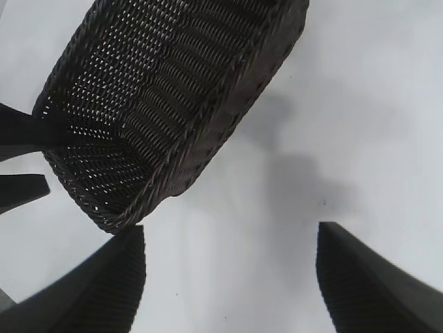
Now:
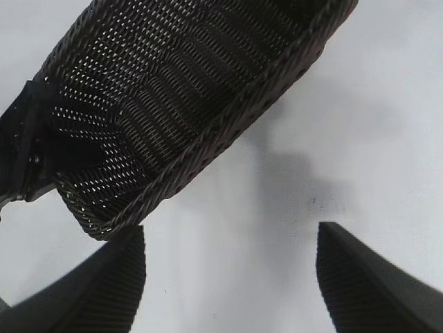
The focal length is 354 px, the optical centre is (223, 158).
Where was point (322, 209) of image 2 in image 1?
[332, 211]
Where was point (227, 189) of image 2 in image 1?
[234, 192]
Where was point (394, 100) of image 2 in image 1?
[399, 101]
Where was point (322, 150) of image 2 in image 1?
[329, 152]
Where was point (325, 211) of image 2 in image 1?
[334, 213]
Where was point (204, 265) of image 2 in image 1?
[213, 267]
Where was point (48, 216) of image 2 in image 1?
[61, 221]
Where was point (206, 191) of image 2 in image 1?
[214, 194]
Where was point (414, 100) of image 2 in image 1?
[419, 100]
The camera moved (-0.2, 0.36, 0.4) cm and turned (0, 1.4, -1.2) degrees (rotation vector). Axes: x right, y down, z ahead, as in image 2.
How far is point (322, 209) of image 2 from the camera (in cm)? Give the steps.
Same point in image 1: (332, 211)
Lens distortion: small
Without the rotation = (332, 211) rotated by (0, -1.4, 1.2) degrees = (321, 213)
Parallax in y = 213 - 209 = 4 px, too small to triangulate
Depth by eye ≈ 30.1 cm
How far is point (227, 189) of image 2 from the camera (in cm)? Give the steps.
Same point in image 1: (234, 192)
Lens distortion: small
Without the rotation = (234, 192) rotated by (0, -1.4, 1.2) degrees = (225, 192)
Parallax in y = 192 - 189 = 3 px, too small to triangulate
Depth by eye ≈ 34.3 cm
